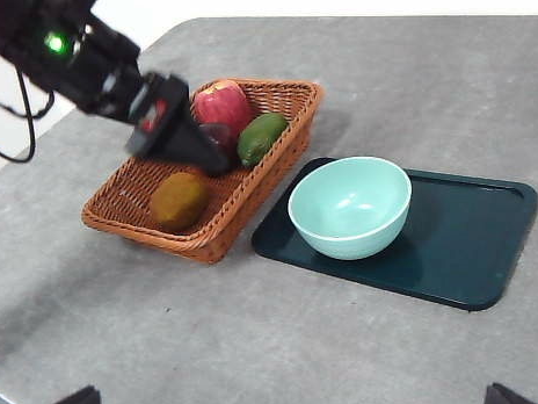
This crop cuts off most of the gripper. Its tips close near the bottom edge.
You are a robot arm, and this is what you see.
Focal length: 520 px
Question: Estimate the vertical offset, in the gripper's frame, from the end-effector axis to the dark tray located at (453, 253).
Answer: 8.8 cm down

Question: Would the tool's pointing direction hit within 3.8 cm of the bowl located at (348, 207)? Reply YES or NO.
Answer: NO

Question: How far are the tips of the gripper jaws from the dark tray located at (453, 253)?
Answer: 40.7 cm

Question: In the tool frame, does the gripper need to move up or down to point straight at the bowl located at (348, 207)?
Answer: down

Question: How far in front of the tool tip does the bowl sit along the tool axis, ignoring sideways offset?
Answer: 44.0 cm

